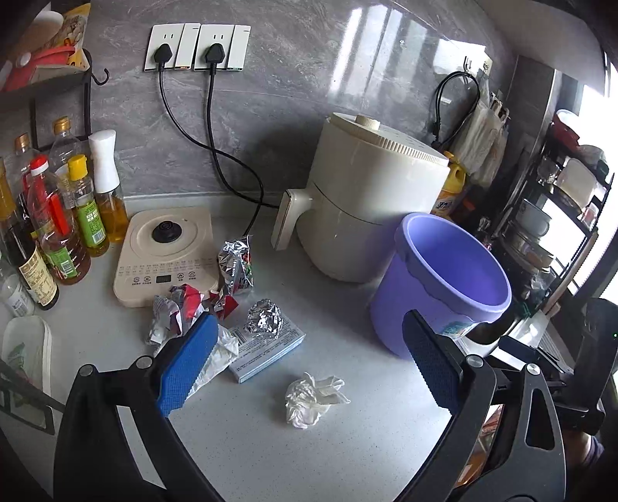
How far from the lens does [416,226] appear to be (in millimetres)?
334

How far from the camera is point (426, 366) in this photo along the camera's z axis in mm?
79

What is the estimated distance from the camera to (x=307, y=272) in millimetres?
423

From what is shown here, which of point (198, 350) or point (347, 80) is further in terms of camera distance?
point (347, 80)

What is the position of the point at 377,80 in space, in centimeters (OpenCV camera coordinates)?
(14.8, -35.9, 40.2)

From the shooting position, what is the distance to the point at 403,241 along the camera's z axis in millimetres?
268

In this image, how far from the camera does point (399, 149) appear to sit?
27.0 centimetres

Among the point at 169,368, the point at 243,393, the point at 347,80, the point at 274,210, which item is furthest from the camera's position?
the point at 274,210

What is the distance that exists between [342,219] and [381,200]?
0.222 feet

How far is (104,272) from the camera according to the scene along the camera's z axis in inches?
11.64

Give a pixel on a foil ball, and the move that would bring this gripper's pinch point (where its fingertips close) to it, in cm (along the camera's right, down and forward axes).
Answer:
(264, 319), offset (-5.0, 4.6, 12.9)

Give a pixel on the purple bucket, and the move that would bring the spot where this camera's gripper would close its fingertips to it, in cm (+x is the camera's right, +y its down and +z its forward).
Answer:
(408, 292), offset (12.2, 2.0, 13.8)

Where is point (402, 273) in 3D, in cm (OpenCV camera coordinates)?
(11.5, 3.2, 27.6)

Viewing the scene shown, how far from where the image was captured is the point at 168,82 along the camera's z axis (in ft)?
0.916

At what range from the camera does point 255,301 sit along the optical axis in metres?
0.349

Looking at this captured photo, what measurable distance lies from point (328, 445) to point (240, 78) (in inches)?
21.95

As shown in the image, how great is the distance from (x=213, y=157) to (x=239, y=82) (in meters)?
0.154

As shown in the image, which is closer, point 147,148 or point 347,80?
point 147,148

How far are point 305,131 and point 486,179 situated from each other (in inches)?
23.98
